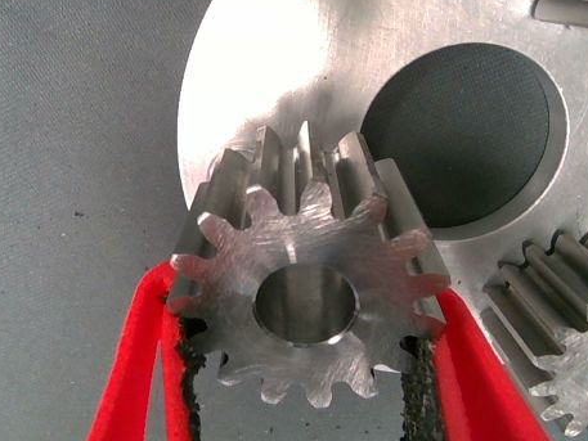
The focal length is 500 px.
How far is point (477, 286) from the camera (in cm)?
13.0
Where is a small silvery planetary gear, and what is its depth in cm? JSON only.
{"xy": [308, 300], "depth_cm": 7.9}
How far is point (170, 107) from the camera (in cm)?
12.2
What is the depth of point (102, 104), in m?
0.12
